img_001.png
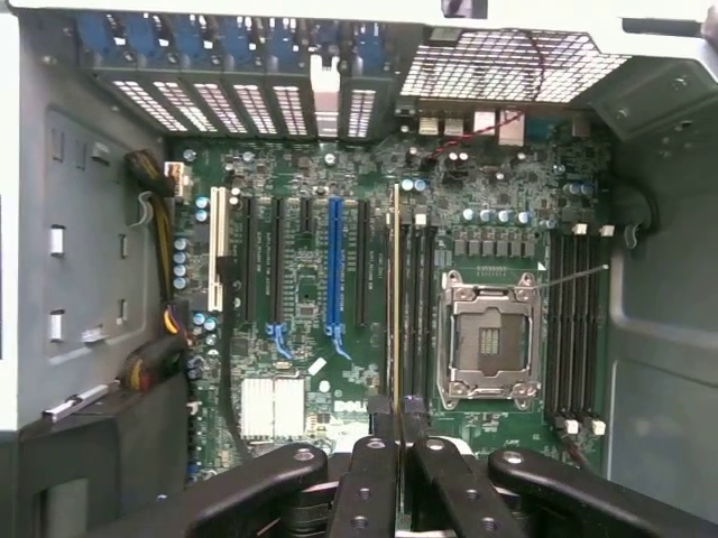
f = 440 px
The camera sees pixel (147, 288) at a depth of 293 mm.
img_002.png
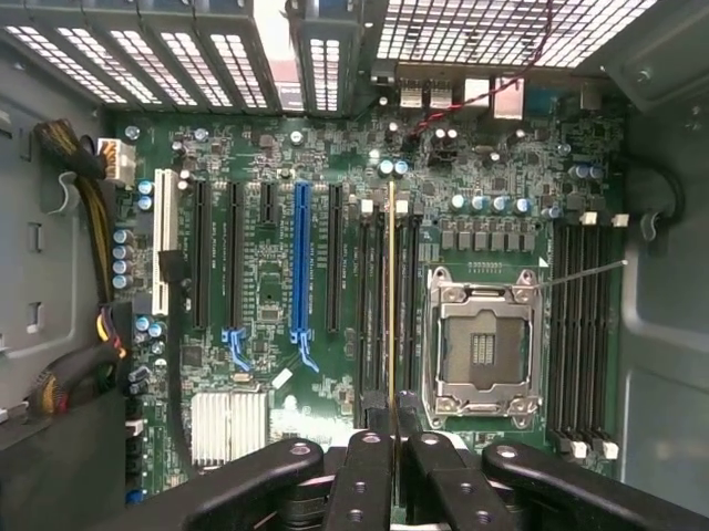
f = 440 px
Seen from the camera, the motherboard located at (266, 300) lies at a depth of 273 mm.
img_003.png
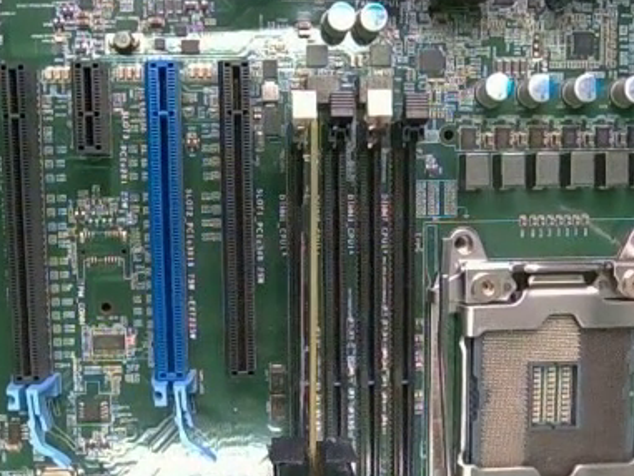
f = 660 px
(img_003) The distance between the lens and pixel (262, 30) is 192 mm.
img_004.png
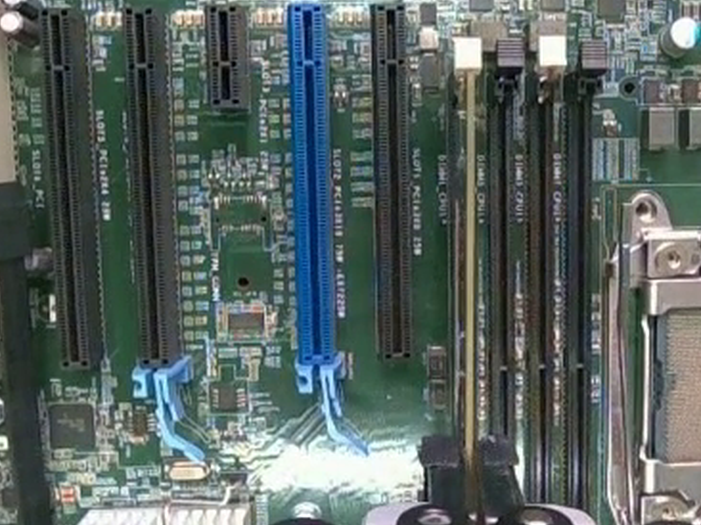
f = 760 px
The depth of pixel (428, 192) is 198 mm.
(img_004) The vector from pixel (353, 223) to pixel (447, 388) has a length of 51 mm.
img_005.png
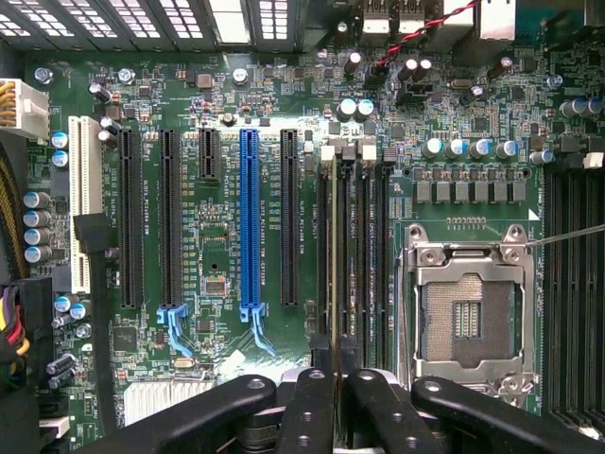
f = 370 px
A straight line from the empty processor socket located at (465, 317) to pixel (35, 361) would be 219 mm long.
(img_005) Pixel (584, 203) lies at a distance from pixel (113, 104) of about 259 mm.
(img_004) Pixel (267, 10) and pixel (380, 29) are 31 mm apart.
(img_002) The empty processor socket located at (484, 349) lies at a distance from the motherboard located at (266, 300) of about 141 mm.
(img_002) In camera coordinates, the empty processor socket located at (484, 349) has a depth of 277 mm.
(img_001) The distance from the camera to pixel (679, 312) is 270 mm.
